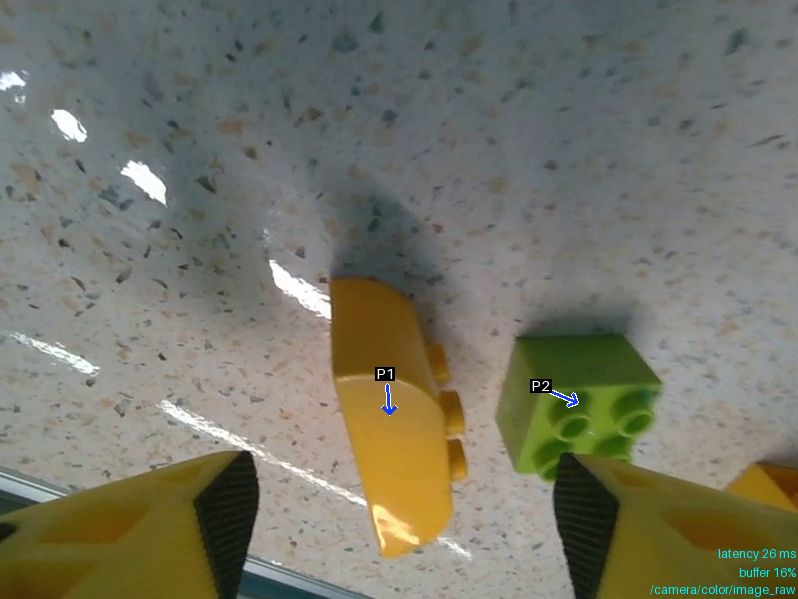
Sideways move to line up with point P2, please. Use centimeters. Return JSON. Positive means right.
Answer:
{"right_cm": 4.0}
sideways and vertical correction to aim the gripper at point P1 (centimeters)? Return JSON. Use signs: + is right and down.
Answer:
{"right_cm": -0.3, "down_cm": -1.3}
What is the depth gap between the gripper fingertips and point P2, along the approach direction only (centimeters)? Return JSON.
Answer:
{"estimate_cm": 2.3}
